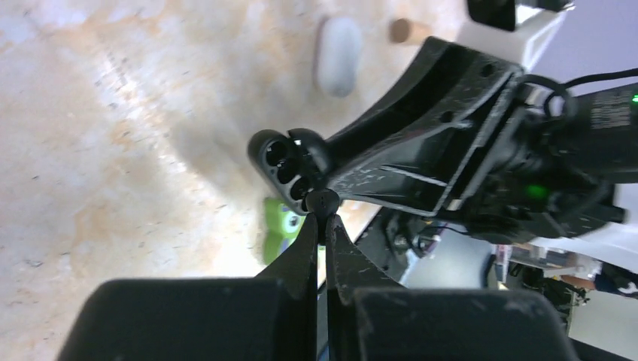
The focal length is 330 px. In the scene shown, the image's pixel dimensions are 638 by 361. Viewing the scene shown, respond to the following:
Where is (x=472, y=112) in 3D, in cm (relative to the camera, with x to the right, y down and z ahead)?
(8.6, -4.0, 18.8)

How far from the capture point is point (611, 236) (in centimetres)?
28.7

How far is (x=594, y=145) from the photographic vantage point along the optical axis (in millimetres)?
211

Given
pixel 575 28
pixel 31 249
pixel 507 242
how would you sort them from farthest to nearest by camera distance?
pixel 575 28, pixel 507 242, pixel 31 249

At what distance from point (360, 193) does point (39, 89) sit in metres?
0.165

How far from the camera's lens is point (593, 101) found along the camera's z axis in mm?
214

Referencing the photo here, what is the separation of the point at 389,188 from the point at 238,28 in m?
0.144

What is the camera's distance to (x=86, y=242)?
6.53 inches

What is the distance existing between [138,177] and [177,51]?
0.249ft

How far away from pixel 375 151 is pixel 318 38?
13.7 cm

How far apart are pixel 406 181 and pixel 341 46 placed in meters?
0.127

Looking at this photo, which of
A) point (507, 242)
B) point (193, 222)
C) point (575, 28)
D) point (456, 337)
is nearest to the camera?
point (456, 337)

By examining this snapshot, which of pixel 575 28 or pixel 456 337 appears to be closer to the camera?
pixel 456 337

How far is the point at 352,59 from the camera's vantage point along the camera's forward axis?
269 millimetres

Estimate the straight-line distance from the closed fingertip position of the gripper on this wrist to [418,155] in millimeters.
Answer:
83

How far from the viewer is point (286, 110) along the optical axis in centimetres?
25.4

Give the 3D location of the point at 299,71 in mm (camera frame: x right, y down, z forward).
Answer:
(-20, -87, 259)

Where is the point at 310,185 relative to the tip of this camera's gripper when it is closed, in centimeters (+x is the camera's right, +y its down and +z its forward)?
(-0.8, -1.7, 3.7)

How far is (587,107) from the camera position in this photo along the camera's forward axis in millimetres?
214

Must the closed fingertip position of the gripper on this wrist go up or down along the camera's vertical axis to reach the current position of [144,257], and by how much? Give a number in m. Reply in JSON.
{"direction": "down", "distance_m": 0.026}

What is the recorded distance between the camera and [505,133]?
0.194m

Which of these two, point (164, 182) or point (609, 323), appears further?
point (609, 323)

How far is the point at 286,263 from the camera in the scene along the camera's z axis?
0.294ft

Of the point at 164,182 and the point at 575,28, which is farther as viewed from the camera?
the point at 575,28

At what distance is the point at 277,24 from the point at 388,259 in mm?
293

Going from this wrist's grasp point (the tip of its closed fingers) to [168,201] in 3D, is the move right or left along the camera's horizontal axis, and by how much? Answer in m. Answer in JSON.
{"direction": "left", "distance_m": 0.094}

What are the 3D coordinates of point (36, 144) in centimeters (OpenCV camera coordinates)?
(-13.1, -1.7, 14.6)
